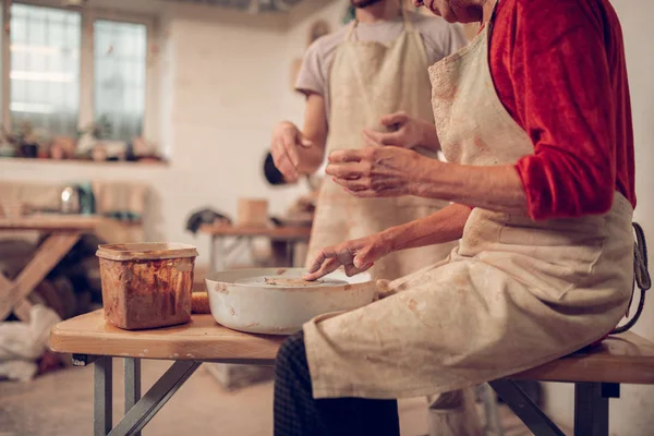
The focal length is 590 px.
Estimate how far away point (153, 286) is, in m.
1.134
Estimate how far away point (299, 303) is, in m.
1.062
